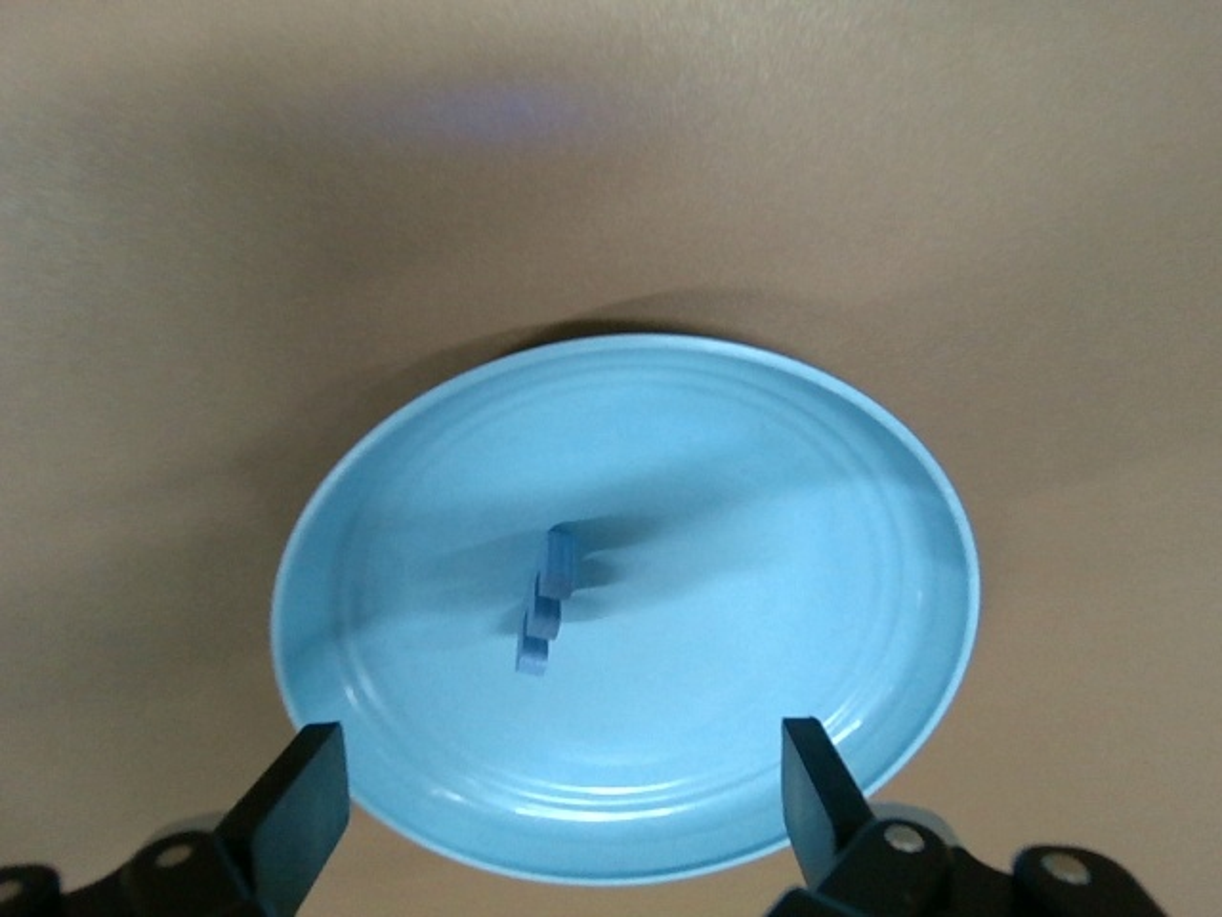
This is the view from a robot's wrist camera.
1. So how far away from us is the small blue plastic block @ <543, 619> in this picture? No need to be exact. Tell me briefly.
Roughly 8 inches from the viewpoint.
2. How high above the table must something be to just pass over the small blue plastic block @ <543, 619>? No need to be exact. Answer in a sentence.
It reaches 1 inch.
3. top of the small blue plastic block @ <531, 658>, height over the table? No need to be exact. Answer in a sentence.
It reaches 1 inch.
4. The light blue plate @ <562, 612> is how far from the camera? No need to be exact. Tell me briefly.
About 9 inches.
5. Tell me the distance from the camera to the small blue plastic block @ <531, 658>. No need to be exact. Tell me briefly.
Maybe 8 inches.
